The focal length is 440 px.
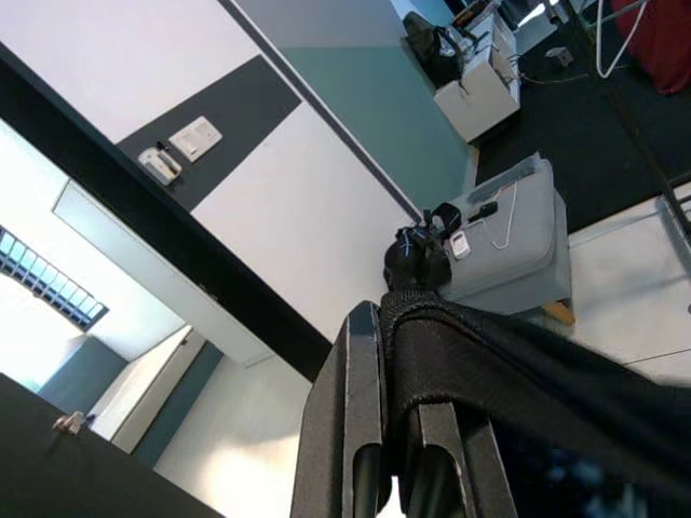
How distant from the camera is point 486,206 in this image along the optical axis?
1.270 metres

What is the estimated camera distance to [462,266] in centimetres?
118.1

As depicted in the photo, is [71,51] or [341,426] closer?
[341,426]

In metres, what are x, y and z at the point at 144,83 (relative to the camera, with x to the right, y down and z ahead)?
(-0.473, -0.406, 1.018)

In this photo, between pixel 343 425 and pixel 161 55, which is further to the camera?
pixel 161 55

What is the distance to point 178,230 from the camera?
964 millimetres

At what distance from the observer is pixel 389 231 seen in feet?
4.743

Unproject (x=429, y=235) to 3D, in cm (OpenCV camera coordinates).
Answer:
(23.4, -6.2, 125.5)

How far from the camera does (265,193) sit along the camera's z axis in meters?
1.134

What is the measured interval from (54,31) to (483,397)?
117.0 cm

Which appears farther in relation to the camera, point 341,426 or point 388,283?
point 388,283

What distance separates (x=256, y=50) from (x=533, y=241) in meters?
0.999

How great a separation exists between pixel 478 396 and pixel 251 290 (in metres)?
0.979

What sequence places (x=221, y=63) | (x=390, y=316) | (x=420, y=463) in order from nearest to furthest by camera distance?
1. (x=420, y=463)
2. (x=390, y=316)
3. (x=221, y=63)

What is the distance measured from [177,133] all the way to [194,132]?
0.048 metres

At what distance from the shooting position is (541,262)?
1.054 metres

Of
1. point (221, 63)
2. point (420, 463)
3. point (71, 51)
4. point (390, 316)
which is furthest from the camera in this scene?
point (221, 63)

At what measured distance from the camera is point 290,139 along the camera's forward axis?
4.241ft

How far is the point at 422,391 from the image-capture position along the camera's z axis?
70 mm

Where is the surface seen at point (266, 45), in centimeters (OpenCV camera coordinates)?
(-26.1, -68.2, 140.7)

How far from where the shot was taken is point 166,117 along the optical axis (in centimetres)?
102.4

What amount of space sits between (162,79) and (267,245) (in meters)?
0.477

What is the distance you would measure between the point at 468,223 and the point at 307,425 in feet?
4.176
